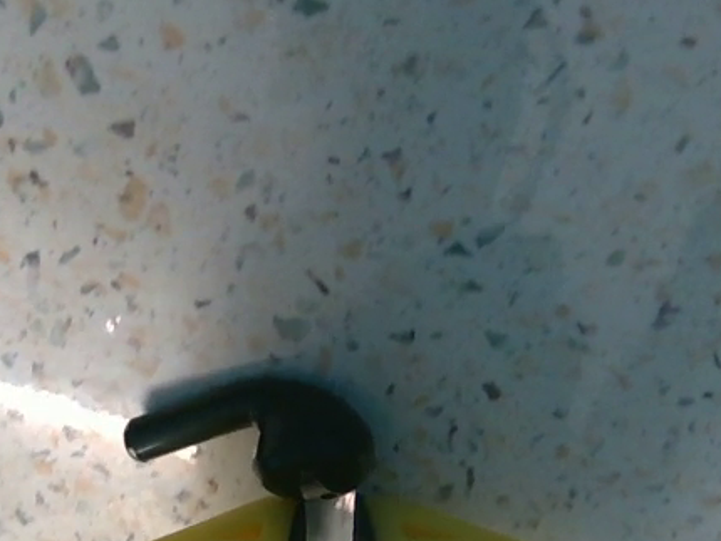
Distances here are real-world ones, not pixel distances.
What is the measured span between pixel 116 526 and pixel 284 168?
0.061m

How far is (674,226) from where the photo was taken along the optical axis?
8.0 cm

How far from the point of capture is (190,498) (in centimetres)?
9.4

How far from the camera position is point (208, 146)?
0.079 metres

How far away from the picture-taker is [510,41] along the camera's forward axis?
0.075m

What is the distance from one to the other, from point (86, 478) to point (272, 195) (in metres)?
0.052

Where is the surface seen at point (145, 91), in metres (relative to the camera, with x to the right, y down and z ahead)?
(-0.026, -0.021, 0.077)

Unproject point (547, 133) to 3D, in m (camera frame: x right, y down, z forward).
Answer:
(0.021, -0.016, 0.077)

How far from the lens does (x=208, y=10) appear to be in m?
0.075

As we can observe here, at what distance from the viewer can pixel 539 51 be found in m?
0.075

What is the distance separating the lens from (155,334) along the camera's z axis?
0.087 metres

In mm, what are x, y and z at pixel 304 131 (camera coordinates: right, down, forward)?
(-7, -17, 78)

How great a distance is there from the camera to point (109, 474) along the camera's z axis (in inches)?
3.68

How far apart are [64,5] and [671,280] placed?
7.9 centimetres

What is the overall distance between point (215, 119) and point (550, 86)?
0.039 metres

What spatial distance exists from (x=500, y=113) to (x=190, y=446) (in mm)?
60

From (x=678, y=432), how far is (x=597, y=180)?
0.036 metres

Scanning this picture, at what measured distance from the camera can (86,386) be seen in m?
0.089
